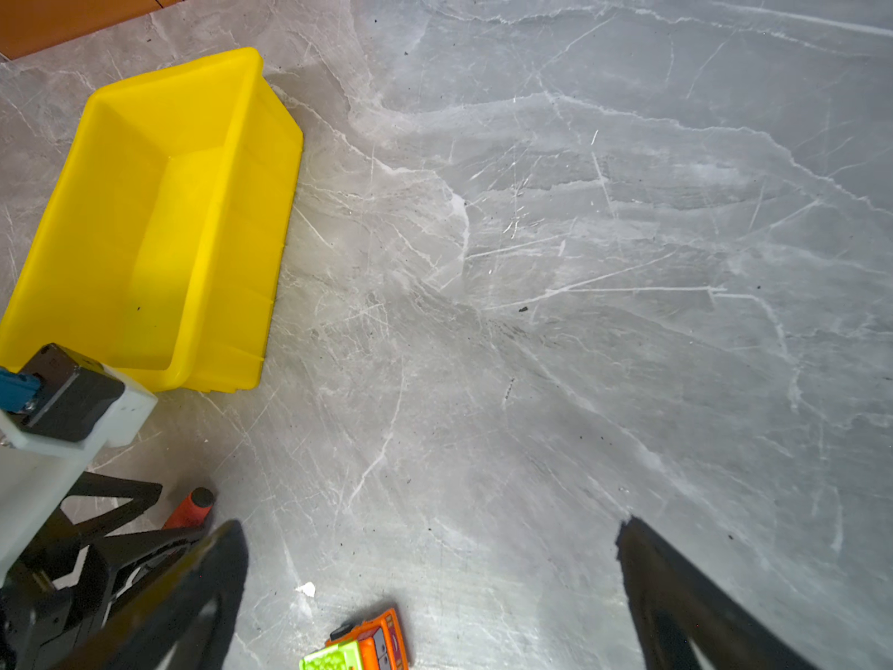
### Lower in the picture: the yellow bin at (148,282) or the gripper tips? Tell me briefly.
The gripper tips are lower in the picture.

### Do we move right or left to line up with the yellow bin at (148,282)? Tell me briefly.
Should be left.

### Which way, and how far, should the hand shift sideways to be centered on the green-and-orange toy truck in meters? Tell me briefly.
Approximately 0.033m left.

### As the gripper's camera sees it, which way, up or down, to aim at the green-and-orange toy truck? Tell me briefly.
Shift down.

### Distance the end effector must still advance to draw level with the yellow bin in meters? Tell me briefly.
Estimated 0.266m.

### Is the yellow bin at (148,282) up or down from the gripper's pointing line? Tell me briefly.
The gripper should go down.

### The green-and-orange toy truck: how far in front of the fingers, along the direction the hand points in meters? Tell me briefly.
That'd be 0.040m.

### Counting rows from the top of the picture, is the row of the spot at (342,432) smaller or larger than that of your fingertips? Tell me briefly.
The row number is smaller for the spot at (342,432).

